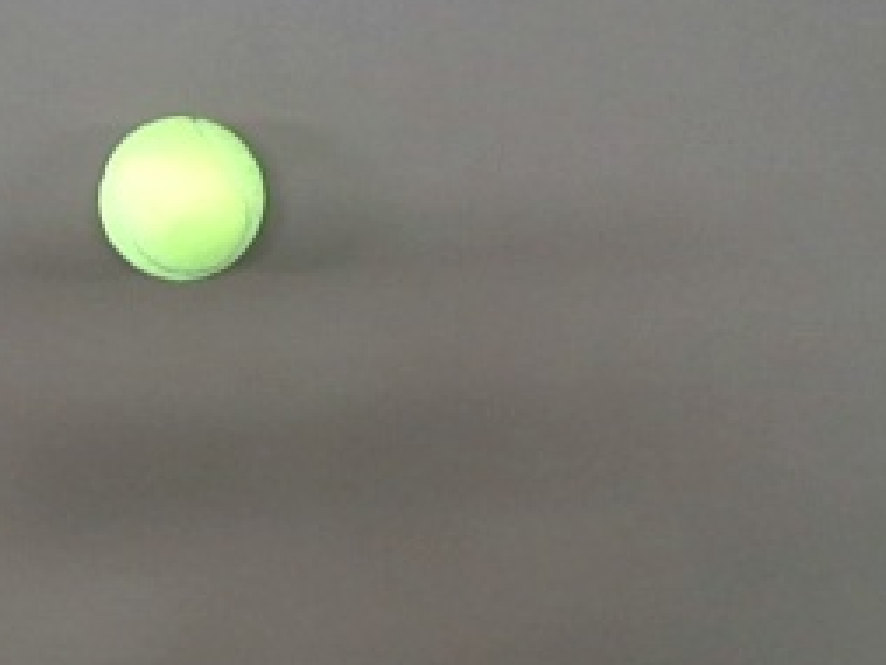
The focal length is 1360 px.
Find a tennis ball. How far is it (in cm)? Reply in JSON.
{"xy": [183, 194], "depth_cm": 52.4}
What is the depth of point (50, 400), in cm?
60.1
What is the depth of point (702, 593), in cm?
62.2
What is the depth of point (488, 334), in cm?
59.1
